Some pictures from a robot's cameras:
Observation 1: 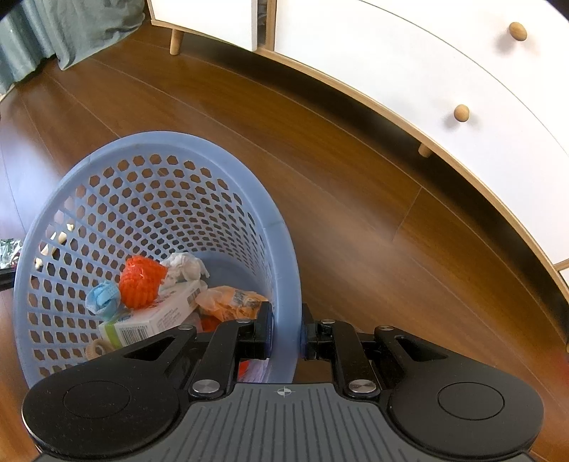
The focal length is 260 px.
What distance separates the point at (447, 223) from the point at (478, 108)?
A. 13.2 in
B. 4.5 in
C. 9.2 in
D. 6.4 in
C. 9.2 in
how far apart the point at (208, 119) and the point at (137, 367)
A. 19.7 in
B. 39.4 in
A. 19.7 in
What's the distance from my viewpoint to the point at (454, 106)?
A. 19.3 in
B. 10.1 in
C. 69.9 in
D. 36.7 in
B. 10.1 in
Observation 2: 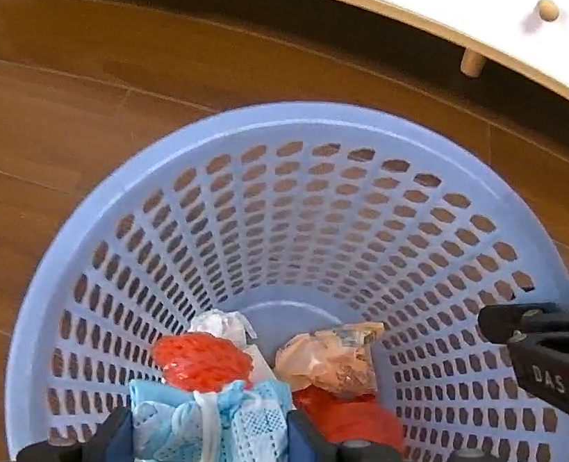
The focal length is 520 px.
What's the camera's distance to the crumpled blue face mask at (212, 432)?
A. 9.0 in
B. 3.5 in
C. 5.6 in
C. 5.6 in
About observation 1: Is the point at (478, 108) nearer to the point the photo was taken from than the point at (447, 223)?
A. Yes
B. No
A. Yes
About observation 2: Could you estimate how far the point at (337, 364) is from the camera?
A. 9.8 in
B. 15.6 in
B. 15.6 in
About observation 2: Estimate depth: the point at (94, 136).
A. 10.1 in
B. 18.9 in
B. 18.9 in
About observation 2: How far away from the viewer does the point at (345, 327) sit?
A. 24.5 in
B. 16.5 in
B. 16.5 in
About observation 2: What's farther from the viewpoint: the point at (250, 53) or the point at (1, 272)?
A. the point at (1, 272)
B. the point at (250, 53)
B. the point at (250, 53)
